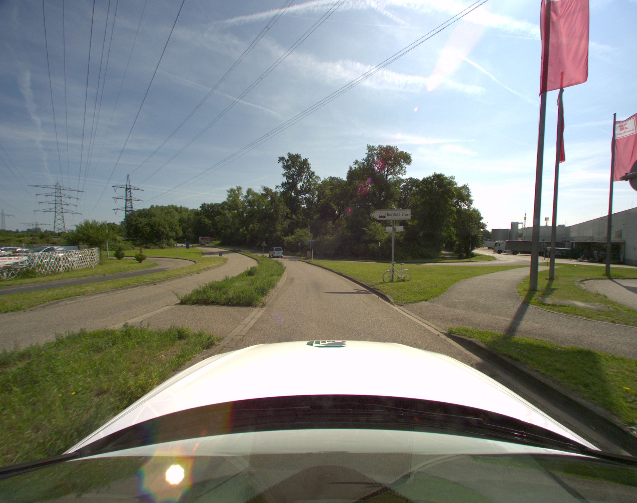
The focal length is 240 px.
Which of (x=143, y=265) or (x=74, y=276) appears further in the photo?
(x=143, y=265)

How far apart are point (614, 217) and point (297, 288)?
7465 cm

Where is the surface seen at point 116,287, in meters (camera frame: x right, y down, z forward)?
(-9.11, 1.64, 10.49)

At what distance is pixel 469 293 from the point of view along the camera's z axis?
29.0 feet

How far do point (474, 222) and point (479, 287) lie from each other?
57606mm

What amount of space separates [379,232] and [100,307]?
4112cm

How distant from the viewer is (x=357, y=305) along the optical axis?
7644mm

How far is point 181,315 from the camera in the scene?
232 inches

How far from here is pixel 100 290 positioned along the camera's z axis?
375 inches

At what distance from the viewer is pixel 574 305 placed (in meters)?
6.27

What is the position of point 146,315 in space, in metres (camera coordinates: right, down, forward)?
(-4.31, 1.58, 5.81)

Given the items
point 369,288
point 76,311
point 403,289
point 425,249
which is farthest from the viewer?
point 425,249

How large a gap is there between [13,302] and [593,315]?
15985 mm

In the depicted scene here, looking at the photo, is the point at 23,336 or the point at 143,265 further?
the point at 143,265

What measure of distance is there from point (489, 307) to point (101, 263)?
3453 centimetres

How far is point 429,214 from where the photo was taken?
147 ft

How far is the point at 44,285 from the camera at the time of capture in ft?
44.8

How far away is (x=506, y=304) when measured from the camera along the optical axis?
686cm

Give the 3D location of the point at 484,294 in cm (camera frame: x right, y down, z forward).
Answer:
(573, 158, 848)

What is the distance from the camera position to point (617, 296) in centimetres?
927

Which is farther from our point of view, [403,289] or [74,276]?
[74,276]

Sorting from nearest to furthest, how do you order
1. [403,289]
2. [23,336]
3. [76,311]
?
[23,336], [76,311], [403,289]

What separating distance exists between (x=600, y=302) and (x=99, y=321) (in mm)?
12904
